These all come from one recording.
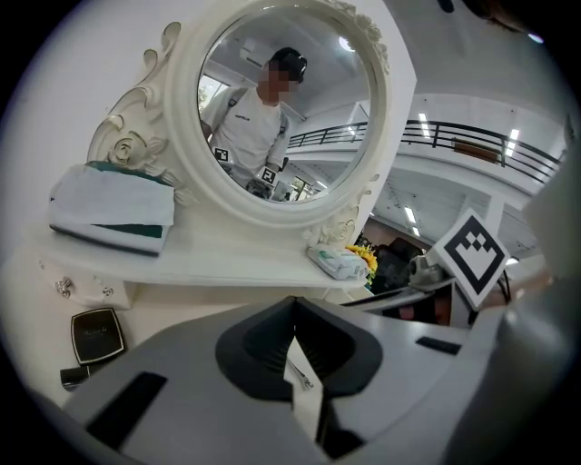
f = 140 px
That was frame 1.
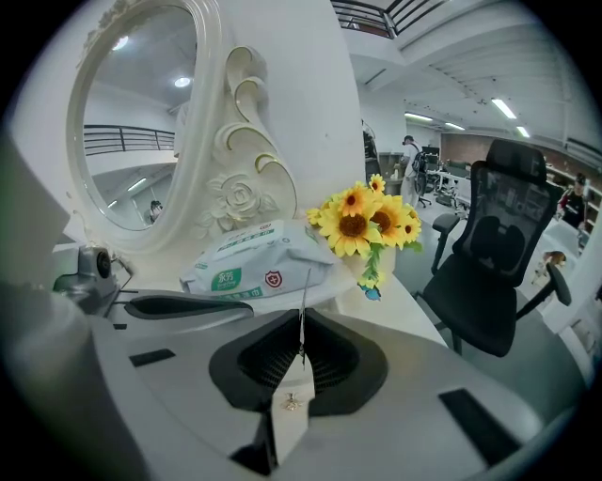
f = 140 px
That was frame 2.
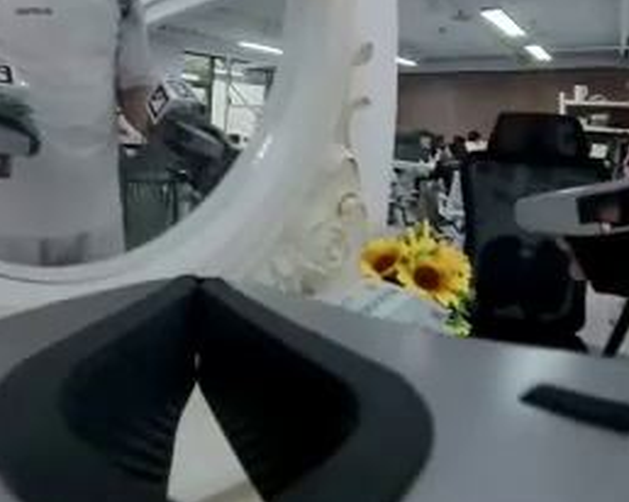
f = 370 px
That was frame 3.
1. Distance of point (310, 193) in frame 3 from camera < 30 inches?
Yes.
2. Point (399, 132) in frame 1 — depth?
It's about 17 inches away.
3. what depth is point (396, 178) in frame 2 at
Its depth is about 110 inches.
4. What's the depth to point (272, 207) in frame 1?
Point (272, 207) in frame 1 sits about 10 inches away.
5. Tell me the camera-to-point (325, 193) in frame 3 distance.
That's 16 inches.
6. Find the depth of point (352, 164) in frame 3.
Looks like 17 inches.
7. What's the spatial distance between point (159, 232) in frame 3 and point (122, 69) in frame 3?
About 6 inches apart.
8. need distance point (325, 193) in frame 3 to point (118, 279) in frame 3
About 9 inches apart.
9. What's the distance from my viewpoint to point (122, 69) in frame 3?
The depth is 9 inches.
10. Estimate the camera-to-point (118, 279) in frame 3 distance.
Roughly 11 inches from the viewpoint.
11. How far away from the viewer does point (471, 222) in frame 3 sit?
53 inches or so.
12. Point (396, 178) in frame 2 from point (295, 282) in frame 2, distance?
~147 inches
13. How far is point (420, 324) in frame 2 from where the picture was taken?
The depth is 6 inches.
